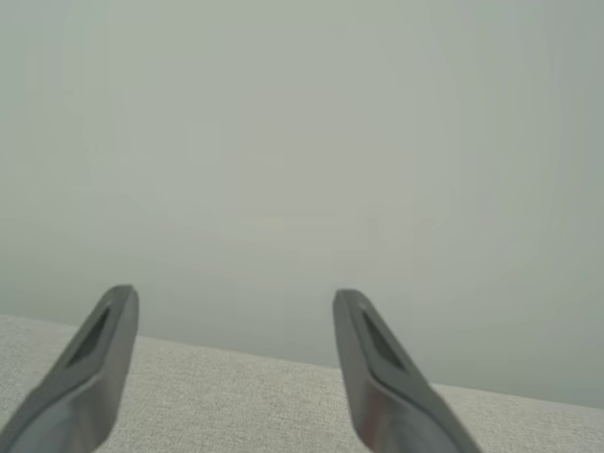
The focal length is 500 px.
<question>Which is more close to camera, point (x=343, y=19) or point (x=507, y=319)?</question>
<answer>point (x=343, y=19)</answer>
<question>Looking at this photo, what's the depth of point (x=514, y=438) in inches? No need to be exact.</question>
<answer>16</answer>
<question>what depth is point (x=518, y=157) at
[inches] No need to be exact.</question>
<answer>22</answer>
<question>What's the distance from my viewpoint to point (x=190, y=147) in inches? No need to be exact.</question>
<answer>23</answer>
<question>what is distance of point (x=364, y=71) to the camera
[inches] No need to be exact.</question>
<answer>21</answer>
